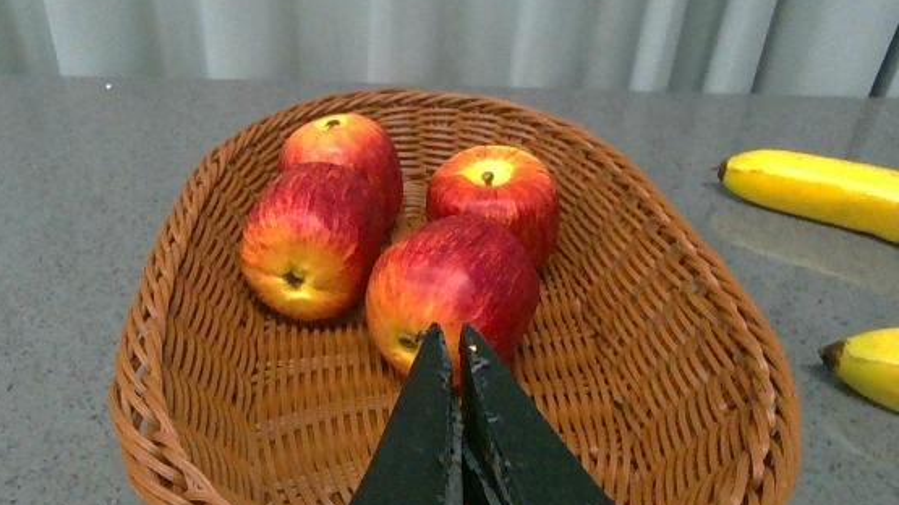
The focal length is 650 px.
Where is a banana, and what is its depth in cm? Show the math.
Pixel: (854, 196)
Edge pixels: (805, 216), (821, 155)
Apparent size = √((821 - 805)² + (216 - 155)²) = 63 px
Physical size ≈ 4.2 cm
Distance = focal length × physical size / apparent size = 650 × 4.2 / 63 = 43.3 cm
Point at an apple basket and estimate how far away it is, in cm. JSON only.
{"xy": [248, 415], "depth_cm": 26.4}
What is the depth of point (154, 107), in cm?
57.9
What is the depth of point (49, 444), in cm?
26.7
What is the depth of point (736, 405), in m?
0.217
